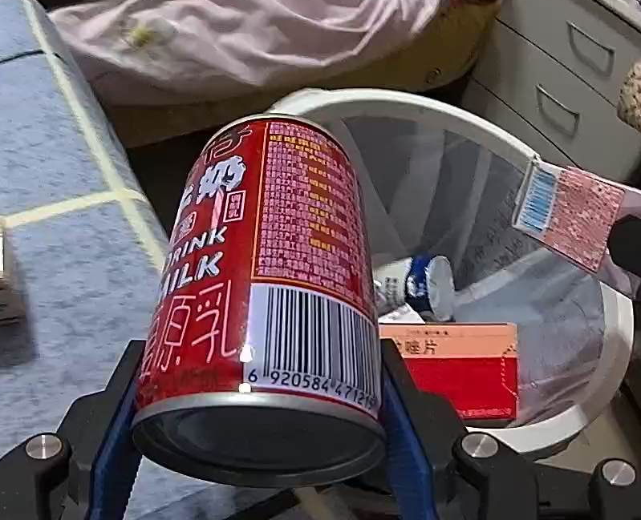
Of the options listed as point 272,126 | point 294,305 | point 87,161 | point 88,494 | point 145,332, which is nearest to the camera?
point 88,494

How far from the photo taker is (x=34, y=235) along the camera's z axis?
7.48 inches

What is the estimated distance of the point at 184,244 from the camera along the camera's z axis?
105 mm

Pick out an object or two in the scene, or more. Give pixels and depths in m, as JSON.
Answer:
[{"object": "red can", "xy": [269, 269], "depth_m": 0.094}]

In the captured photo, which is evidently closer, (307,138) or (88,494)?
(88,494)

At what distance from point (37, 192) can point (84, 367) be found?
0.309 feet

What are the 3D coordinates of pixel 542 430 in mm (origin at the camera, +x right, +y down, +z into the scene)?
(95, 72, 184)

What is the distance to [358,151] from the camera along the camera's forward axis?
334mm

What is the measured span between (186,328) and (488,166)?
29.7cm

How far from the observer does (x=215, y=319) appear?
8.8cm

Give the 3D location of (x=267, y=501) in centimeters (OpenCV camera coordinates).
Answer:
(-1.6, 8.2, 15.2)

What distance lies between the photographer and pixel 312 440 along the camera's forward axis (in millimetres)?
91

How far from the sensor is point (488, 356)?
0.281 meters

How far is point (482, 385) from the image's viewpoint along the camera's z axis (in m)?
0.275

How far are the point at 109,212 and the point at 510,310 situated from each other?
10.91 inches

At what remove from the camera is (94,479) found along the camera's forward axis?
70mm

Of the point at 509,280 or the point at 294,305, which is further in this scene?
the point at 509,280

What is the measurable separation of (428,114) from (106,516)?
31.2cm
